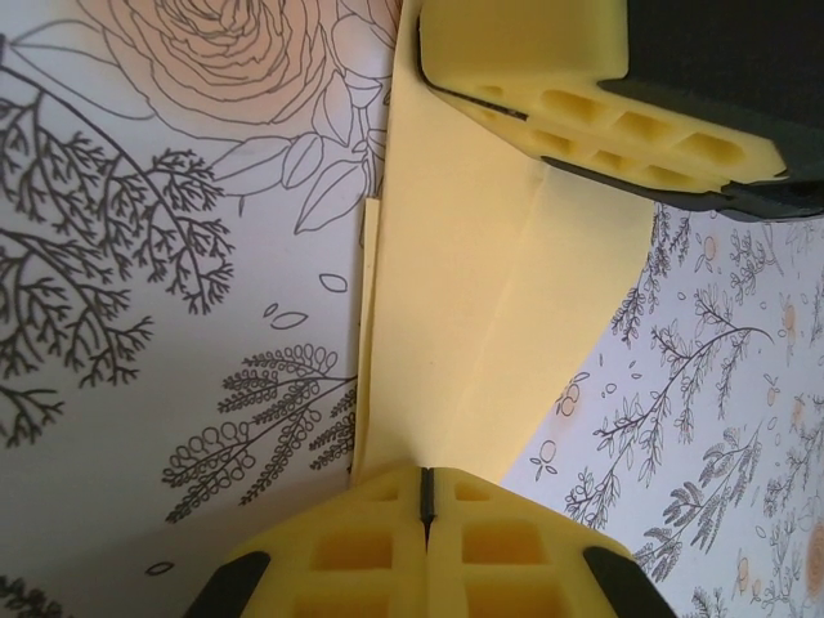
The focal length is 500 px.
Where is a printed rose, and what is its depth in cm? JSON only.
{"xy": [229, 70], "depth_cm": 7.5}
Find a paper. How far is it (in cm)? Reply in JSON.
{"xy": [510, 256], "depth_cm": 11.3}
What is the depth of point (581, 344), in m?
0.131
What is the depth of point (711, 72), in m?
0.065
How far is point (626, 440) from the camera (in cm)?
14.6
